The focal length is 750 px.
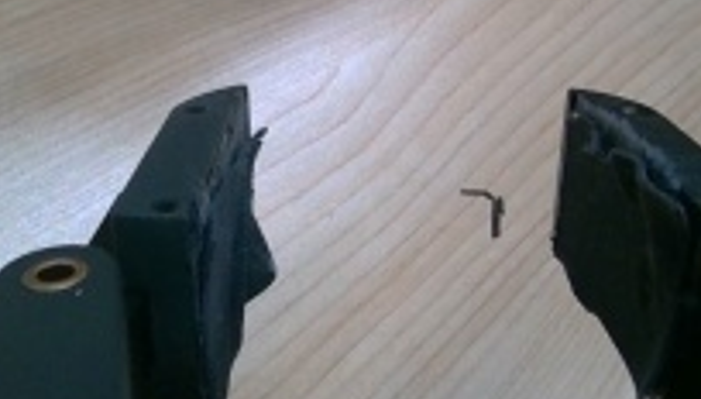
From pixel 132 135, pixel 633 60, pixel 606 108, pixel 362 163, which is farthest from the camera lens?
pixel 633 60

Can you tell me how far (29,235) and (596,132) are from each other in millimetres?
115

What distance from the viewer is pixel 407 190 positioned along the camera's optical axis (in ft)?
0.640

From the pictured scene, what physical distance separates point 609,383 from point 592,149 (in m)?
0.119

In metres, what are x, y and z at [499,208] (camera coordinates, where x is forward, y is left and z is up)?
(0.205, -0.040, -0.002)

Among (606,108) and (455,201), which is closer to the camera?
(606,108)

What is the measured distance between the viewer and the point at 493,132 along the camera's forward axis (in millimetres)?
213

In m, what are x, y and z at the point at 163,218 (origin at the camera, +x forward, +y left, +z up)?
(0.074, 0.019, -0.002)

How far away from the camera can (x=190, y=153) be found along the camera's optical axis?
87mm

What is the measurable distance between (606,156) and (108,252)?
61mm

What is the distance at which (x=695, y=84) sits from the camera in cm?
25.6

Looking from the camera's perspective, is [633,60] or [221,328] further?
[633,60]

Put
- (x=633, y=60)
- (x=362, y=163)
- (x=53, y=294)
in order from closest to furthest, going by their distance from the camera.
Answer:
(x=53, y=294)
(x=362, y=163)
(x=633, y=60)

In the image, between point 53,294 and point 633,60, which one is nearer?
point 53,294

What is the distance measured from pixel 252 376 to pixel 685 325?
10.4 centimetres

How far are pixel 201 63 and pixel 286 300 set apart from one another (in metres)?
0.063

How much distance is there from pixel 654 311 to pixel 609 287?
1.2 centimetres

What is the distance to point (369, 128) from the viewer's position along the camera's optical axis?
197 millimetres

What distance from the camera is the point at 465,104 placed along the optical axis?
0.213m

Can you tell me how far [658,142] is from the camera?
0.089 meters

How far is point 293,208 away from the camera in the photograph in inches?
7.11

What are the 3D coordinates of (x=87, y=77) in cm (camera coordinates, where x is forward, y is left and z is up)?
(17.1, 6.2, 2.9)

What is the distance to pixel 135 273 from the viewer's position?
0.076 m
